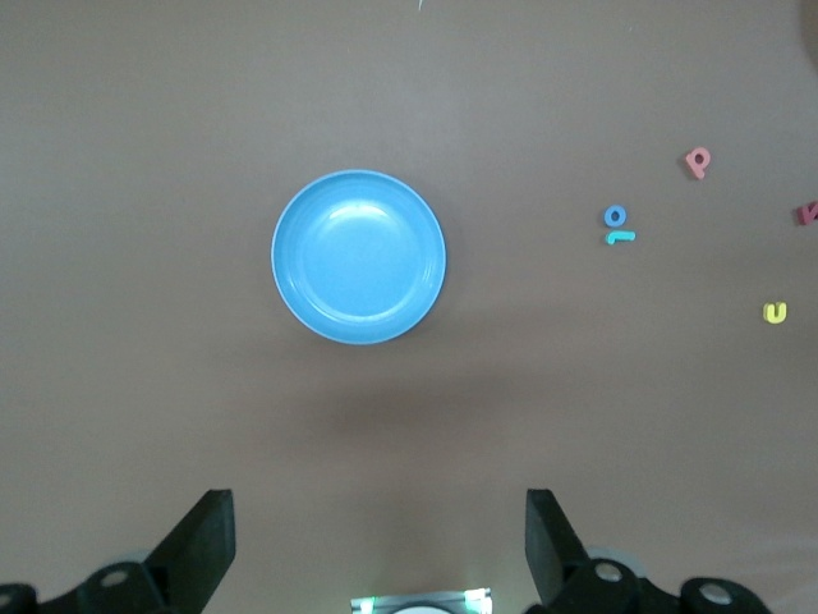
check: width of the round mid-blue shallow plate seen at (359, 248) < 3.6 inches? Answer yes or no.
no
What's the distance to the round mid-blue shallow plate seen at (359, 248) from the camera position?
around 23 inches
